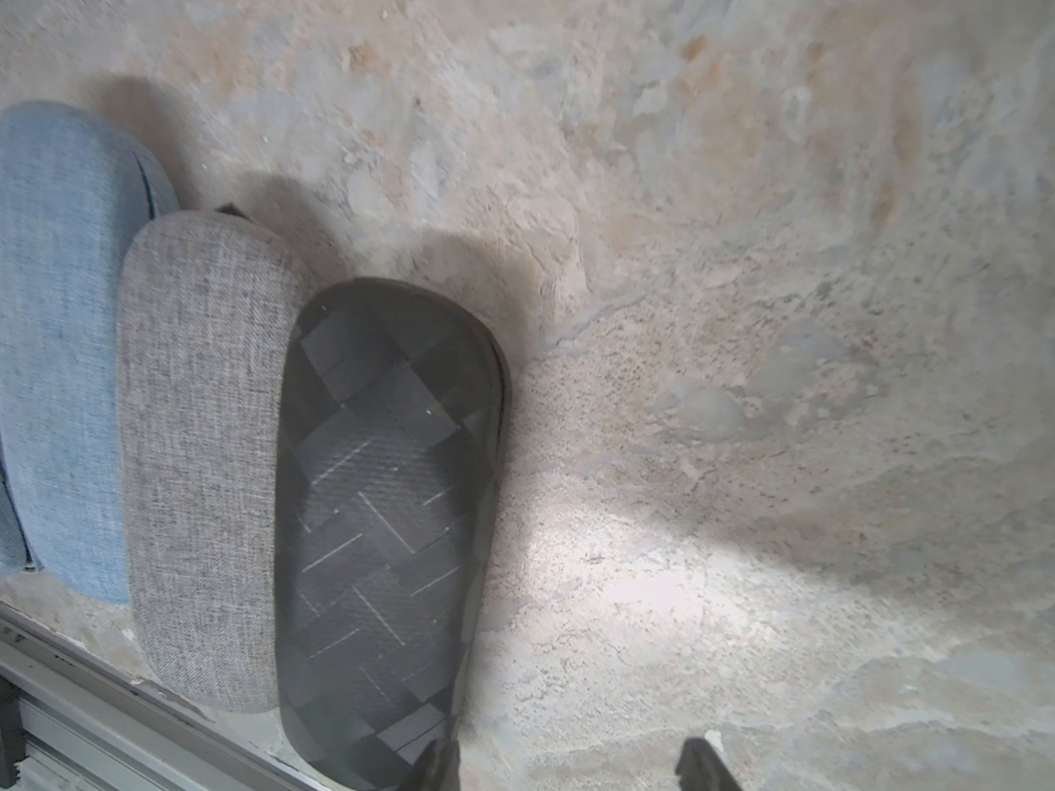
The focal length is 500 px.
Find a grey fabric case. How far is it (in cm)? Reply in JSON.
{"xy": [215, 290], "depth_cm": 14.2}
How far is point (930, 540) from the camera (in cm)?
12.4
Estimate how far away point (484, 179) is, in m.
0.142
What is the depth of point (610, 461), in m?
0.147
